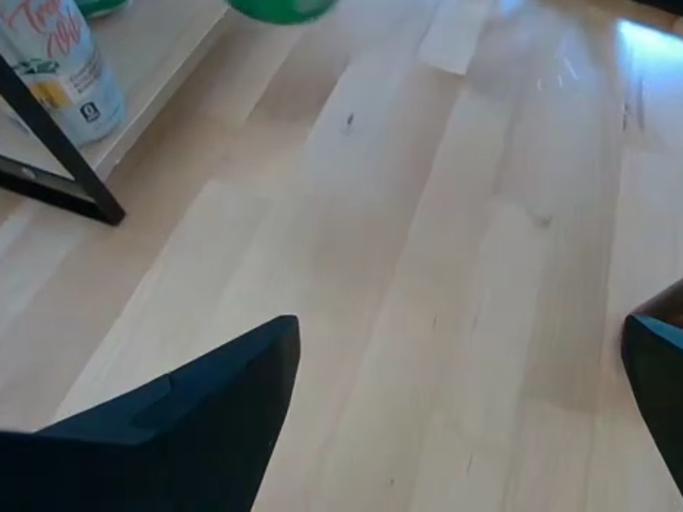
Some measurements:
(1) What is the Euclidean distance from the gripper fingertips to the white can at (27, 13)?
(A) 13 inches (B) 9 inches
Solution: (B)
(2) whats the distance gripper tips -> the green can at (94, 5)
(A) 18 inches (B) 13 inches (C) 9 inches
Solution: (B)
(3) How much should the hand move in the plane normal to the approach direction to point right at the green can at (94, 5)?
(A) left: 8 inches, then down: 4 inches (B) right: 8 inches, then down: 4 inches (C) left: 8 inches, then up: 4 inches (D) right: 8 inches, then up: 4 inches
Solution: (C)
